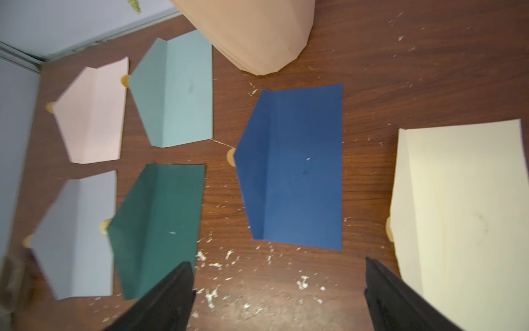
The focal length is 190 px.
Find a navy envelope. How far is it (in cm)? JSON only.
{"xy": [289, 147], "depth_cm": 30.6}
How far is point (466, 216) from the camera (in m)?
0.225
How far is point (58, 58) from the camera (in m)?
0.559
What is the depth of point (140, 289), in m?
0.317
